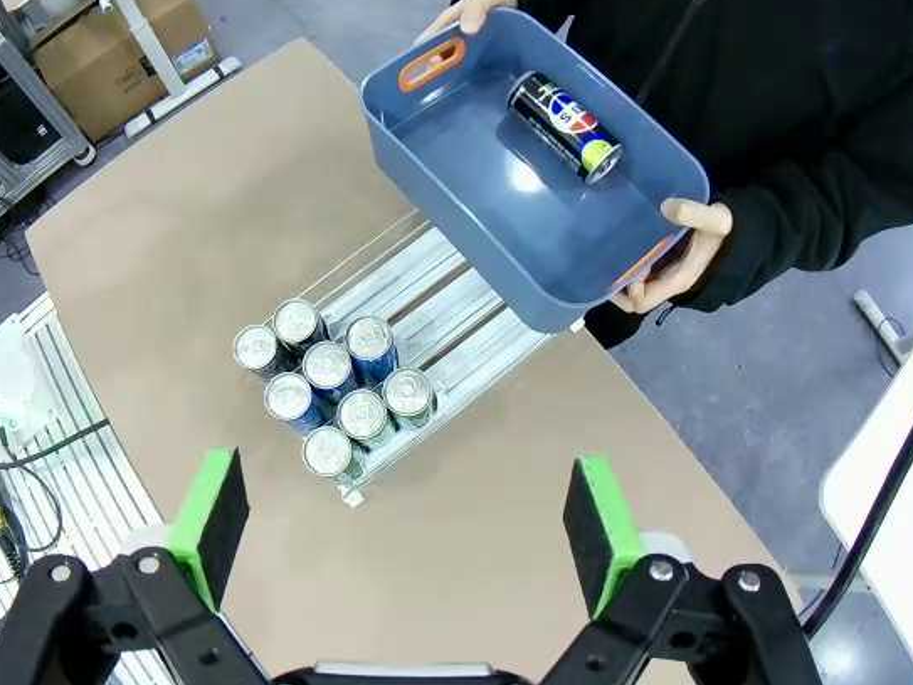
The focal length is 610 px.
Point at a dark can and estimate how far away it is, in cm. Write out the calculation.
Location: (327, 361)
Edges: (311, 347), (349, 392)
Apparent size = √((349 − 311)² + (392 − 347)²) = 59 px
True size ≈ 6.3 cm
Distance from the camera = focal length × true size / apparent size = 610 × 6.3 / 59 = 65.1 cm
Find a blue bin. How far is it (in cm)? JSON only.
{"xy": [555, 243], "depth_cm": 54.8}
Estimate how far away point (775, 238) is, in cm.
48.8
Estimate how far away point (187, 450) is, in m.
0.761
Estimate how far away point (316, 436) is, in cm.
61.3
